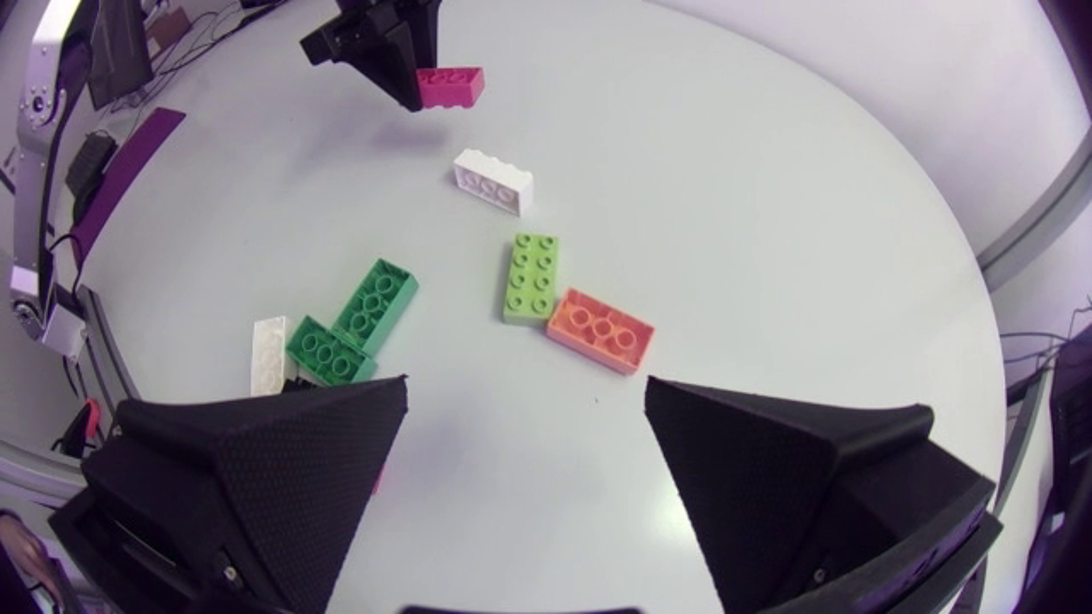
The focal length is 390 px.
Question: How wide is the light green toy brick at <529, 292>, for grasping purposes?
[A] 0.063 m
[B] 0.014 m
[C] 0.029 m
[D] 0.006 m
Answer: [C]

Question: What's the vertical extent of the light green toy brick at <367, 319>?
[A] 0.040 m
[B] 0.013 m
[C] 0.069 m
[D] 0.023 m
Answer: [D]

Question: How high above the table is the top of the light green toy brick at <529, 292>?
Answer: 0.022 m

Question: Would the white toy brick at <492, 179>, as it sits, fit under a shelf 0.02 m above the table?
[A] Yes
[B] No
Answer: [B]

